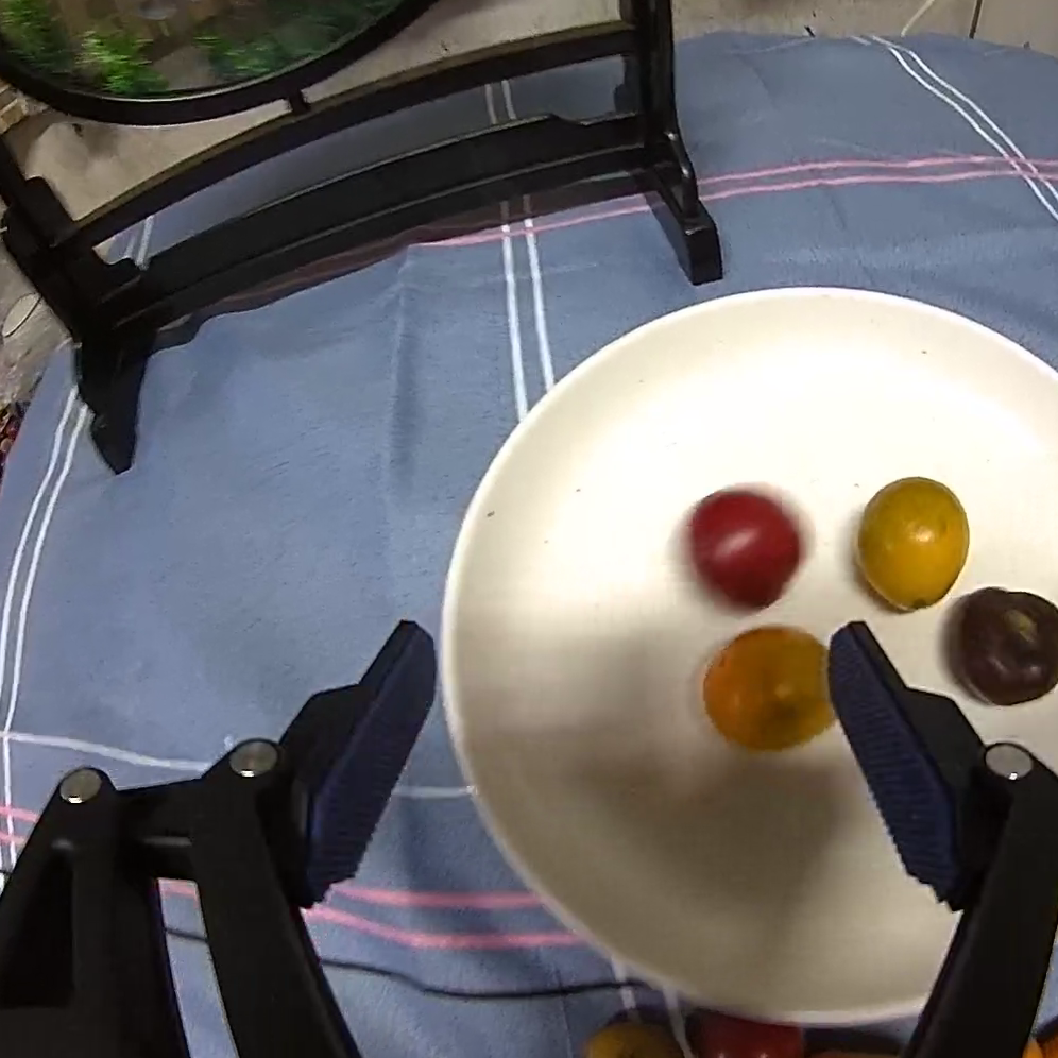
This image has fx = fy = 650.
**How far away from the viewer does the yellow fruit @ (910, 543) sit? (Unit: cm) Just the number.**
18.6

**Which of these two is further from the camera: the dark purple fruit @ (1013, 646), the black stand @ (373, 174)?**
black stand

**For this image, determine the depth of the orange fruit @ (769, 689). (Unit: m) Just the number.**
0.166

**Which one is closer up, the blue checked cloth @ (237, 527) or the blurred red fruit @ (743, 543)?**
blurred red fruit

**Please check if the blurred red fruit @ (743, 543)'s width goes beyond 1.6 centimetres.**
yes

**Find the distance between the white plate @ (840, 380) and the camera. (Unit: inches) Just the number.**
9.8

